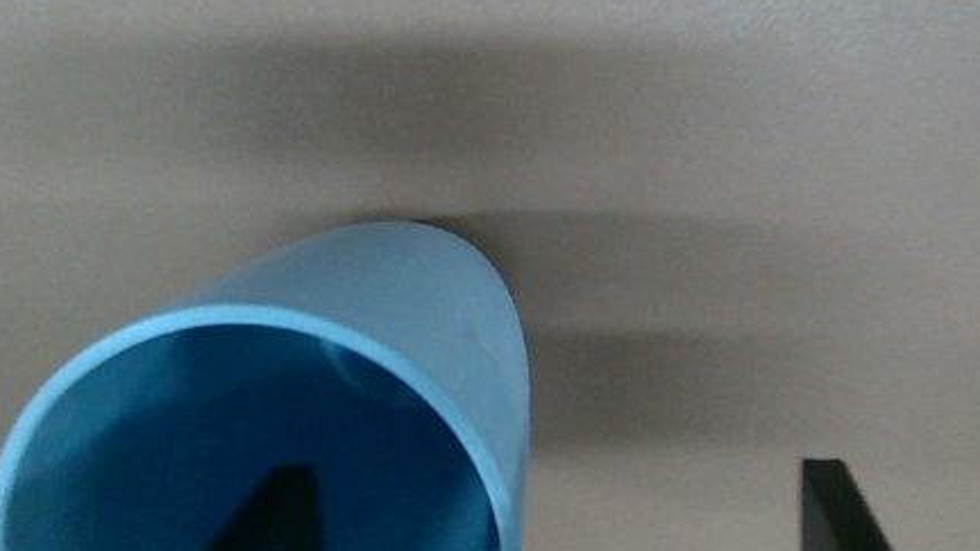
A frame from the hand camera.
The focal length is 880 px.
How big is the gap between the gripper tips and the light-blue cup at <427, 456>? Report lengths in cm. 6.2 centimeters.
